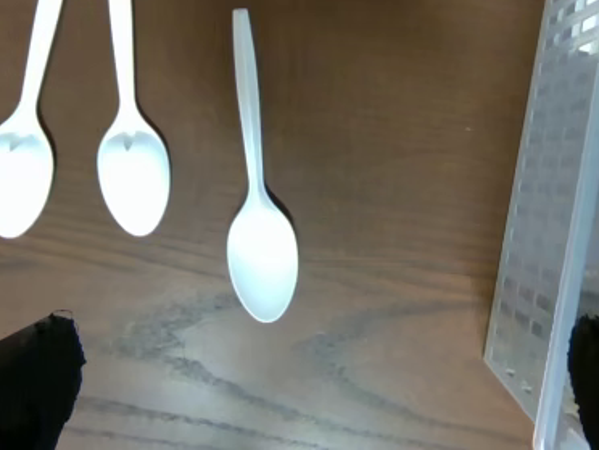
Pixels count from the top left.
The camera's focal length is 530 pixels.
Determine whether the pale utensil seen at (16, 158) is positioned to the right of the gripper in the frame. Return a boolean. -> false
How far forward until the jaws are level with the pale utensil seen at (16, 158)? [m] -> 0.175
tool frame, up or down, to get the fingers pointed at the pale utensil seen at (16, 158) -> down
